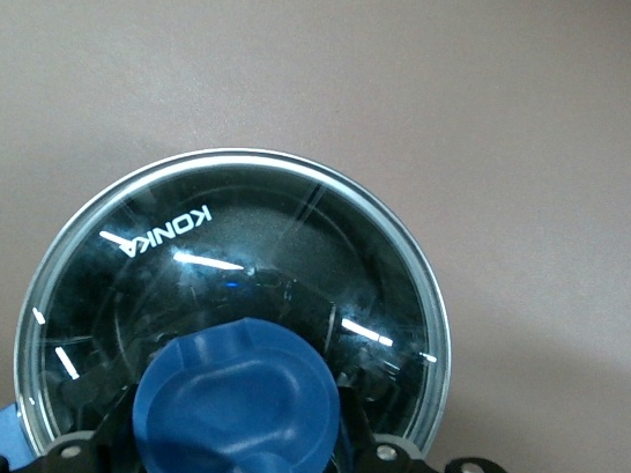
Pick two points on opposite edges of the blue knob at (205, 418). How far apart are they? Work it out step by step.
Actual size: about 5.8 cm
Edge pixels: (132, 432), (339, 395)
Size in pixels = sqrt((339 - 132)^2 + (432 - 395)^2) = 210 px
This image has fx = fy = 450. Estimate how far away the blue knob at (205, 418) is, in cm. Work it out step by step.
Depth = focal length * actual size / size in pixels = 450 * 5.8 / 210 = 12.4 cm
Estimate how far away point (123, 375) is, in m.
0.169
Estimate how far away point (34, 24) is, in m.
0.250
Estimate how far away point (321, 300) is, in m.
0.175
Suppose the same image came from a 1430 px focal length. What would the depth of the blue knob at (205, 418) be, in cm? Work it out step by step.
Depth = focal length * actual size / size in pixels = 1430 * 5.8 / 210 = 39.5 cm
